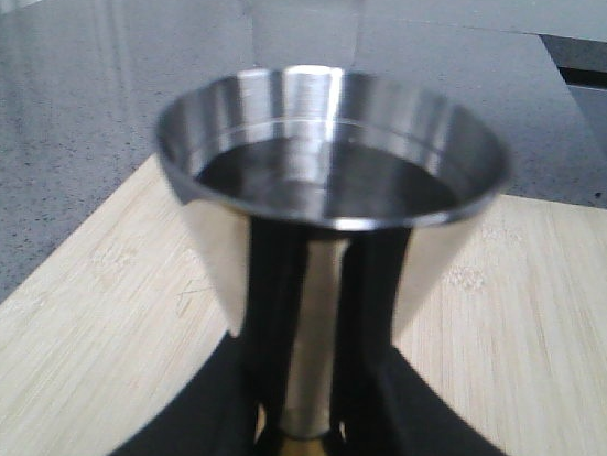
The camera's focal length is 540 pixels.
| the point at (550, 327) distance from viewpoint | 231 mm |
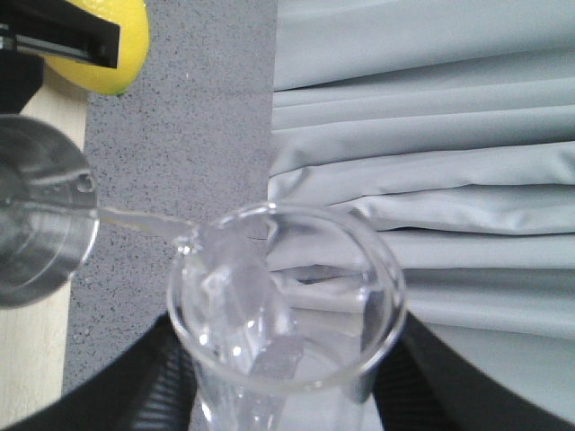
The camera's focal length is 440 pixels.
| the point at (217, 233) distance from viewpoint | 109 mm |
